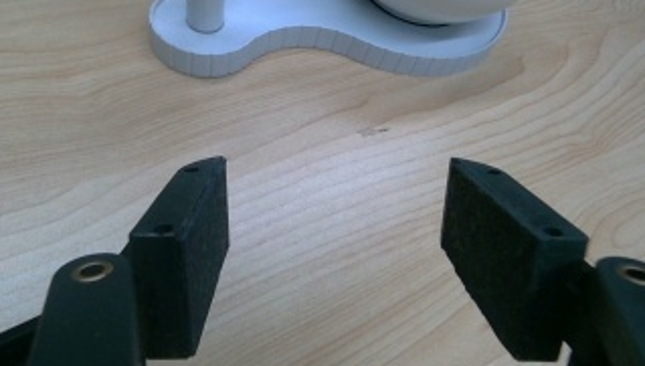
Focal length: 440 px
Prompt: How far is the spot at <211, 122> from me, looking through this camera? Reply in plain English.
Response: About 214 millimeters from the camera.

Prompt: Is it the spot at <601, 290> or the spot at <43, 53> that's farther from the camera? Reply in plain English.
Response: The spot at <43, 53> is further away.

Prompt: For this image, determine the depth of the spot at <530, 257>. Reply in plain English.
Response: The spot at <530, 257> sits about 74 millimeters away.

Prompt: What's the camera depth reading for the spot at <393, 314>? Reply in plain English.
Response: About 190 millimeters.

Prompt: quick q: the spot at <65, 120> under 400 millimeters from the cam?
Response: yes

